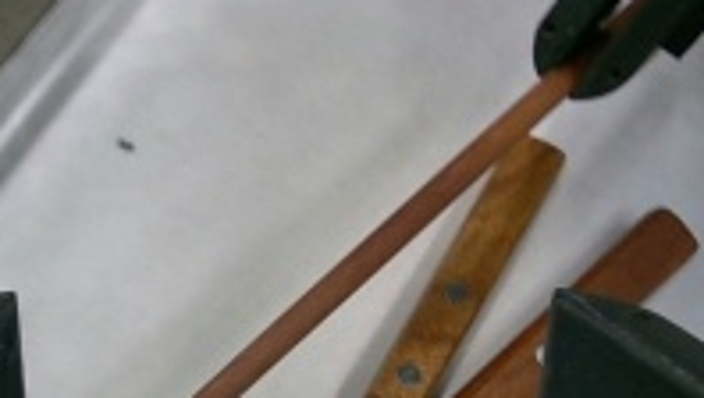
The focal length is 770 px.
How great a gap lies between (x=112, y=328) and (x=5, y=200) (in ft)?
0.164

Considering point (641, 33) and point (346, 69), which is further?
point (346, 69)

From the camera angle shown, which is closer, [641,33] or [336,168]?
[641,33]

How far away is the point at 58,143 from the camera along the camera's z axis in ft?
0.708

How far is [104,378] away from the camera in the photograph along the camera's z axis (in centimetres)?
18.0

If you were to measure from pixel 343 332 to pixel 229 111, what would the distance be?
7.7cm

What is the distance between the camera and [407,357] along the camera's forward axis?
18.4 centimetres

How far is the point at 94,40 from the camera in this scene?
239mm

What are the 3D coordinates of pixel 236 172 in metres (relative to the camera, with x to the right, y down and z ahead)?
(-0.033, -0.008, 0.221)

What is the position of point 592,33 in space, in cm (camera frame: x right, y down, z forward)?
(5.4, -3.8, 19.6)

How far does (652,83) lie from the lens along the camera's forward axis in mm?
268

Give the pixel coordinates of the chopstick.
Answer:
(268,346)

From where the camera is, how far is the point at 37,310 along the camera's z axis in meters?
0.187

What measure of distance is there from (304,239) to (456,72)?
0.080m

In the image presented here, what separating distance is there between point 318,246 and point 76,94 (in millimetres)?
87

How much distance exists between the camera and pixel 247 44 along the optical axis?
0.817 feet

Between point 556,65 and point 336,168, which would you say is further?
point 336,168

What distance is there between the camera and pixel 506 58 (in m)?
0.264
